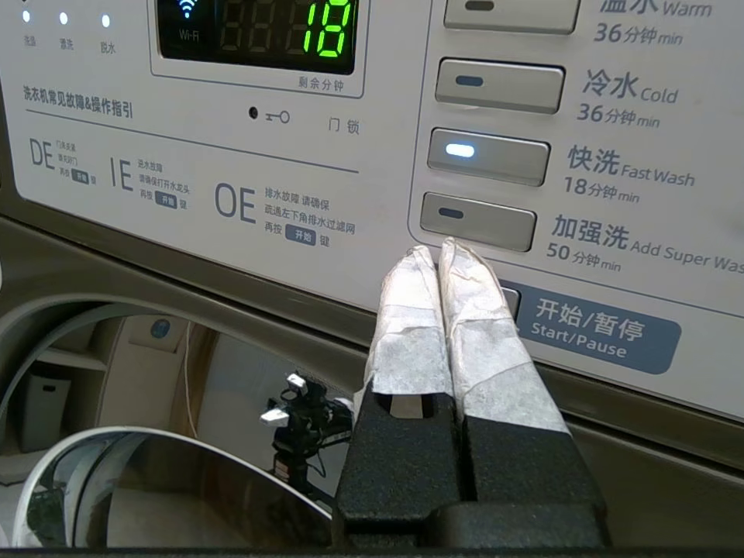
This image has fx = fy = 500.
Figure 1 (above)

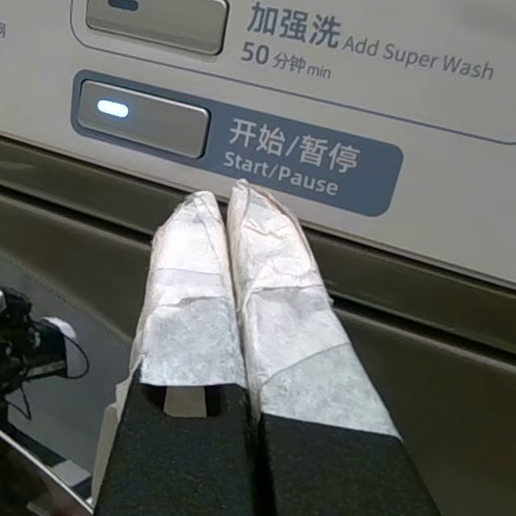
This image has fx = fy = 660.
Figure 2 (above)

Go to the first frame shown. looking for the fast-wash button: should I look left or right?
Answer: right
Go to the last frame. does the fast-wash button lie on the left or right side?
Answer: left
